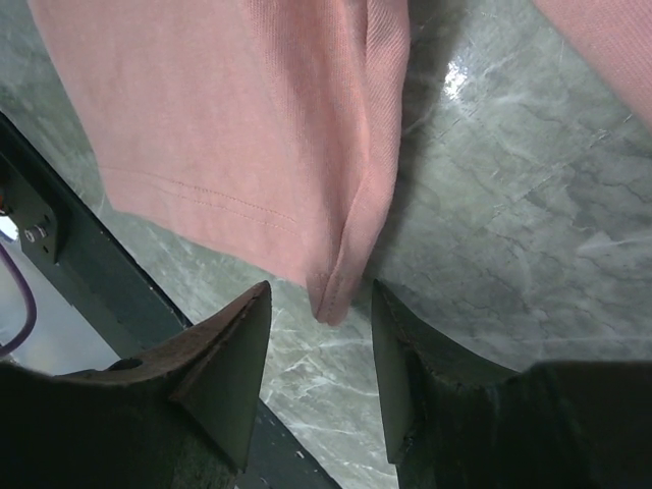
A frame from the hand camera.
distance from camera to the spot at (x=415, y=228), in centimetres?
about 12.9 centimetres
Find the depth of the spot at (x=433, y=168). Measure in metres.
about 0.117 metres
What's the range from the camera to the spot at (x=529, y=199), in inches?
about 4.2 inches
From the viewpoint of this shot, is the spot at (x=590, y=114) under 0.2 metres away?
yes
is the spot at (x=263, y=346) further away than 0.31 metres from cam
no
